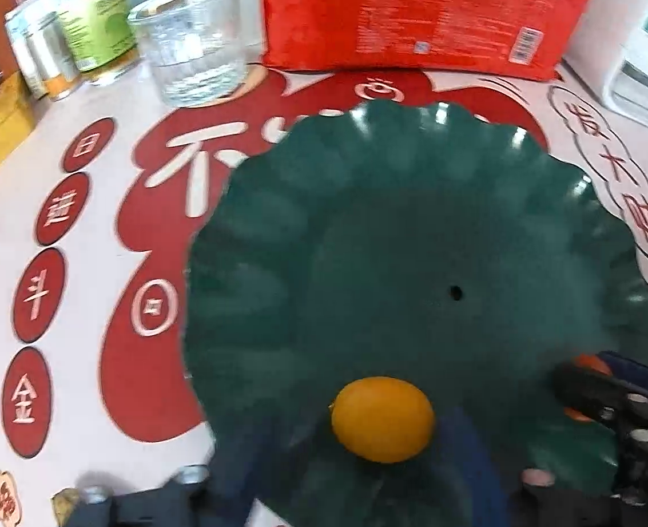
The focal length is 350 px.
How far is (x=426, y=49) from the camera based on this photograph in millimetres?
240

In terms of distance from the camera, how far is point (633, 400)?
0.074 m

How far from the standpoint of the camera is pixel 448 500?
10.8 cm

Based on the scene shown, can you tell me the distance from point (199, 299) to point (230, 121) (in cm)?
14.9

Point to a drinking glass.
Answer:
(197, 50)

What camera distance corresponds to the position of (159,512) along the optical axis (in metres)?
0.056

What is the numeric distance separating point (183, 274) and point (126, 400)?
69 millimetres

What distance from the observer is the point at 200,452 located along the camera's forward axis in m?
0.129

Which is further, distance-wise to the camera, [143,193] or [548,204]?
[143,193]

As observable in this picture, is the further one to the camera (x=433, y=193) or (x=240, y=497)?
(x=433, y=193)

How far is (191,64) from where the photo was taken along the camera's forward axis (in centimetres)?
22.0

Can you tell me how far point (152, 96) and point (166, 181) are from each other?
124 mm

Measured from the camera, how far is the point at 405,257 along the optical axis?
16.4cm

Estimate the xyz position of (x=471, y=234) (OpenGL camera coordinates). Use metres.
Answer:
(0.075, 0.017, -0.170)

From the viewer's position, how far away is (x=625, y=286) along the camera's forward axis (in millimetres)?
143

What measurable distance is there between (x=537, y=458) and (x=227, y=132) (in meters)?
0.260

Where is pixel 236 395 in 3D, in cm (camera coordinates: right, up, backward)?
(-3.4, -4.8, -12.3)

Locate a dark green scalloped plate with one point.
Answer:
(420, 205)

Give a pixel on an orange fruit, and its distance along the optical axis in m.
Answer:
[382,419], 0.106 m

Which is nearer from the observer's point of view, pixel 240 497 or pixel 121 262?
pixel 240 497
